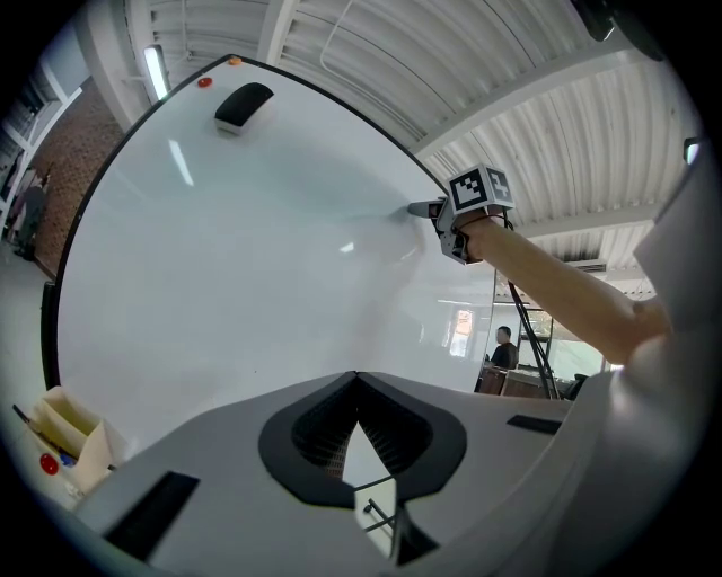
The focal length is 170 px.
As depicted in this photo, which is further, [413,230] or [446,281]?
[446,281]

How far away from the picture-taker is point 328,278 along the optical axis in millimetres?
261

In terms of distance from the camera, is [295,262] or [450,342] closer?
[295,262]

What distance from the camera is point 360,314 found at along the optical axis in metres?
0.290

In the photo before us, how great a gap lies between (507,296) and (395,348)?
5.402m

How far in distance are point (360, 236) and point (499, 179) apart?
0.793 feet

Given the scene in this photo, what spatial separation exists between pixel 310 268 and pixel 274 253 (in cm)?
5.6

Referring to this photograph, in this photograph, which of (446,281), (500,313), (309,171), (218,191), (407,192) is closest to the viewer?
(218,191)

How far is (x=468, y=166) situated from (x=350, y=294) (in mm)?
1940

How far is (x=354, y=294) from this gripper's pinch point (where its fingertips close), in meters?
0.180

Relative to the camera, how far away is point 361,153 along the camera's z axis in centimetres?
29.9

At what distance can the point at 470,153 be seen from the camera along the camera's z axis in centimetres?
118.5

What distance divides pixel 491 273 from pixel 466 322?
13.42 inches

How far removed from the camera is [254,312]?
8.04 inches

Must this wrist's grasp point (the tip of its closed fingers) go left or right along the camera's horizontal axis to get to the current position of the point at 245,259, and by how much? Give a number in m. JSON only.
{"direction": "left", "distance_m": 0.157}

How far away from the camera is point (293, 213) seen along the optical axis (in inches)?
9.17

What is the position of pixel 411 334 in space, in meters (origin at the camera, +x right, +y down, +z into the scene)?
(0.114, 0.107, 0.358)

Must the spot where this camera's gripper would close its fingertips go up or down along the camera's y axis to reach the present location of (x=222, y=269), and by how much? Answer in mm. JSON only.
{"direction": "up", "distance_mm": 74}

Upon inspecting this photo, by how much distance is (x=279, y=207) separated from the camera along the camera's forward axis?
22.2 centimetres

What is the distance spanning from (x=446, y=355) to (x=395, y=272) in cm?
31.0

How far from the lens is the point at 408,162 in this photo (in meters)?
0.378

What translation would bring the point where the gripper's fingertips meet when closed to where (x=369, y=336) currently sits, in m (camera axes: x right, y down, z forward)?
(0.011, 0.038, 0.190)

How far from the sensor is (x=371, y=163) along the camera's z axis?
312mm

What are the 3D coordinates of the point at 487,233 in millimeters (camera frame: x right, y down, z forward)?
(200, -81, 222)

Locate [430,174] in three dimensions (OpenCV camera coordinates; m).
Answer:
(0.209, -0.328, 0.427)

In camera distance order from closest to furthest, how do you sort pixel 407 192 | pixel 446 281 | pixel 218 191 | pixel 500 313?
pixel 218 191 < pixel 407 192 < pixel 446 281 < pixel 500 313
